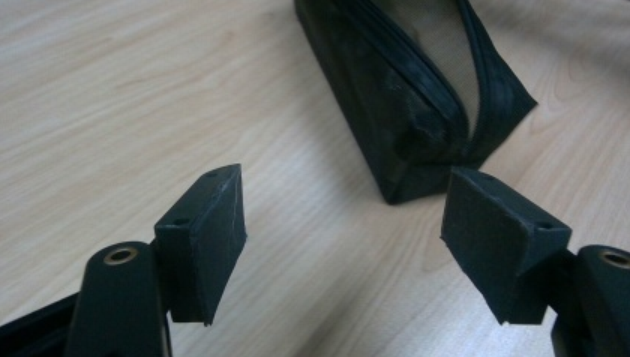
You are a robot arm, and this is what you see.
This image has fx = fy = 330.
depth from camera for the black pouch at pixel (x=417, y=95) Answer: It's roughly 5.1 in from the lens.
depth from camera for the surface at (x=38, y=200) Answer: It's roughly 6.8 in from the lens.
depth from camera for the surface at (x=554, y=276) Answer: It's roughly 2.8 in from the lens.
